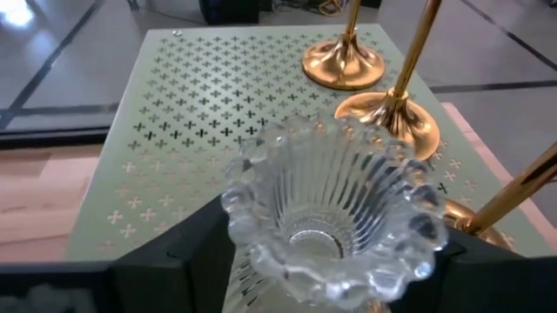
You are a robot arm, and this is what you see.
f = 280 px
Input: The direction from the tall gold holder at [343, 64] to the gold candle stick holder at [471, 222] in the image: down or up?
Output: down
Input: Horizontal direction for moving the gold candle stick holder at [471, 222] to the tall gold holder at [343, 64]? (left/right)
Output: left
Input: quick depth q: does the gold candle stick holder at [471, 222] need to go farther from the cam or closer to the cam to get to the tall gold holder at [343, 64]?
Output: farther
